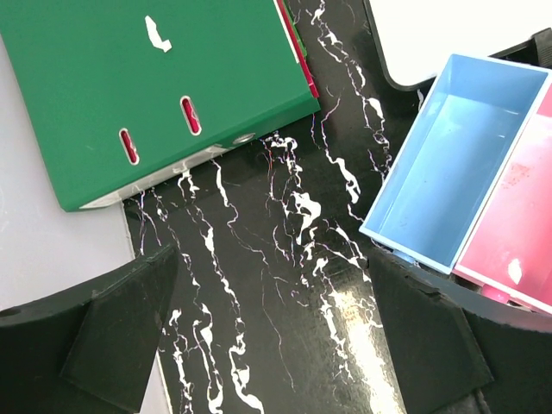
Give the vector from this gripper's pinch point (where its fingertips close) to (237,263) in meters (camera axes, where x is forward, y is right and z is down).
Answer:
(0.241, -0.044, 0.042)

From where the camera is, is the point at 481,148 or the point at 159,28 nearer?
the point at 481,148

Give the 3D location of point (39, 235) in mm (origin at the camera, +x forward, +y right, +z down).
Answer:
(371, -266, 29)

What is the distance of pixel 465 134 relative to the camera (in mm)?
323

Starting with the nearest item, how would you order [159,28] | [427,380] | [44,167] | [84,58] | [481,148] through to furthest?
[427,380], [481,148], [159,28], [84,58], [44,167]

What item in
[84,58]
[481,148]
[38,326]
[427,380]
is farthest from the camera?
[84,58]

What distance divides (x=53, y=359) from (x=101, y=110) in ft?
1.182

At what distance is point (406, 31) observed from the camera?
1.069 feet

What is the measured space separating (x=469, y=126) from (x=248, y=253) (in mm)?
263

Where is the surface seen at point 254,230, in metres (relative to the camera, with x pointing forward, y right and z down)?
(0.388, -0.026, 0.024)

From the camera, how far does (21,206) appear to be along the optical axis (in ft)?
1.197

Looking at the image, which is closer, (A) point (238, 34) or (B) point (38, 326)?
(B) point (38, 326)

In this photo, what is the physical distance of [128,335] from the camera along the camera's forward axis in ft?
0.334

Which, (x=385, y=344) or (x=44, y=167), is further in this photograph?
(x=44, y=167)

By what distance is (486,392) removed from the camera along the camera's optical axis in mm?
69

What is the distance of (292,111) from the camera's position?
33.8cm

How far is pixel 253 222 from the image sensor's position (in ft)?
1.280

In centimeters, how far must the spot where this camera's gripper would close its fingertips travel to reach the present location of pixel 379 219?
19.5

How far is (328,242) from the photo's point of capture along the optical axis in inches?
14.10

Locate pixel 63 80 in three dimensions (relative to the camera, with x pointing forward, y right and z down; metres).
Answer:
(0.375, -0.241, -0.146)

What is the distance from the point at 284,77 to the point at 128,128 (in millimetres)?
176

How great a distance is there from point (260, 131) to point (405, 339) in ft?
0.962

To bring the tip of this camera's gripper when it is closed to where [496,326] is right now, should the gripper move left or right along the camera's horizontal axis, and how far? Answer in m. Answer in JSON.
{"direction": "right", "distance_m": 0.047}

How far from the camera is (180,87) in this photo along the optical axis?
1.116ft

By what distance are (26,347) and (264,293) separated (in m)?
0.323

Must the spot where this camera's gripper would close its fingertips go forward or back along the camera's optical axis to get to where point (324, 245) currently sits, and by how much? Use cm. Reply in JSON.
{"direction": "forward", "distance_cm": 21.0}

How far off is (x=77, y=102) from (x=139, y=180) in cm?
11.1
